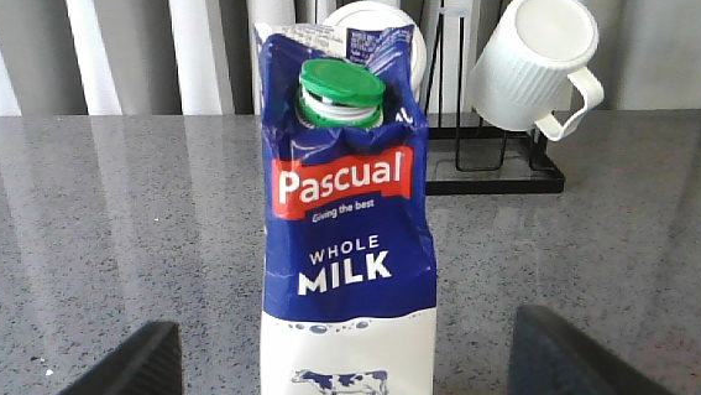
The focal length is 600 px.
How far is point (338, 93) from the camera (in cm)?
20.2
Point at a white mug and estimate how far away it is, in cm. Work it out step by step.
Pixel: (542, 43)
Edge pixels: (511, 130), (581, 4)
Apparent size = sqrt((581 - 511)^2 + (130 - 4)^2) = 144 px
Physical size: about 11.6 cm
Depth = focal length * physical size / apparent size = 600 * 11.6 / 144 = 48.3 cm
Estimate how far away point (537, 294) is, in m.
0.420
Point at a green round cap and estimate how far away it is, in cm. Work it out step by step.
Pixel: (348, 83)
Edge pixels: (301, 68), (381, 95)
Apparent size = sqrt((381 - 301)^2 + (95 - 68)^2) = 84 px
Physical size: about 2.9 cm
Depth = focal length * physical size / apparent size = 600 * 2.9 / 84 = 20.7 cm
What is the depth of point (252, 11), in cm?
66.1
